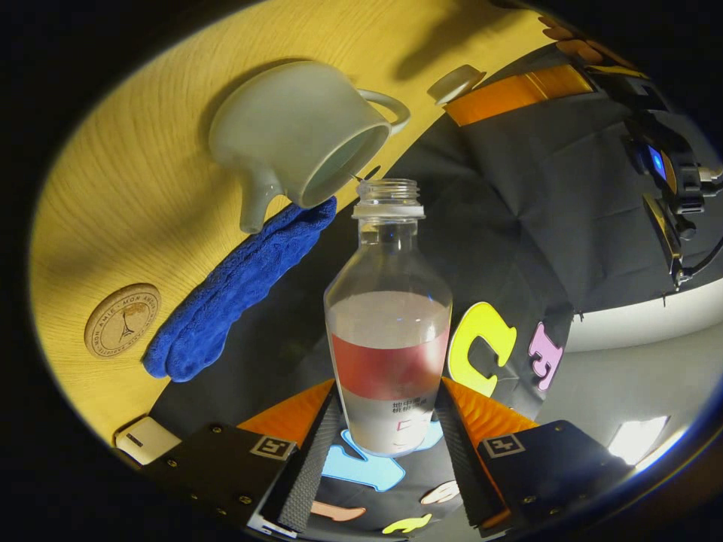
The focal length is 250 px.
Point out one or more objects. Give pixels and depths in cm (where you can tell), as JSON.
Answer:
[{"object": "bottle", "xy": [388, 316], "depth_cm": 8.5}, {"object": "cork coaster", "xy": [122, 319]}, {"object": "teapot lid", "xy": [455, 81]}]

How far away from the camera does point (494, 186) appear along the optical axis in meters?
0.699

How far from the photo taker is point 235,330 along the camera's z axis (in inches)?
16.84

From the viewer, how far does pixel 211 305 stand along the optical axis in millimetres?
222

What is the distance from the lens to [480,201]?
26.58 inches

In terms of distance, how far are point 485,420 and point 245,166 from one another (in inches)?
6.03

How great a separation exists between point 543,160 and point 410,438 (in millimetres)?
953

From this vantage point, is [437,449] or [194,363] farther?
[437,449]

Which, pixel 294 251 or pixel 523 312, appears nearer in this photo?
pixel 294 251

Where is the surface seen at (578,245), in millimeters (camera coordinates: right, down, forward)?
(923, -134, 725)

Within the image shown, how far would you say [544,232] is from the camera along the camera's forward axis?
797mm

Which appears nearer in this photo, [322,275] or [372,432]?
[372,432]

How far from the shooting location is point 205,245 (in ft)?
0.589

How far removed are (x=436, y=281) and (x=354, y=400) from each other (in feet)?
0.243

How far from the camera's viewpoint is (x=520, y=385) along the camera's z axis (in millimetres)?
723

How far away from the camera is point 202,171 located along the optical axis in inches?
4.27

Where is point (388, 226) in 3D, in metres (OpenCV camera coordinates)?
(0.010, -0.020, 0.091)

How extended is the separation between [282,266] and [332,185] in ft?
0.784
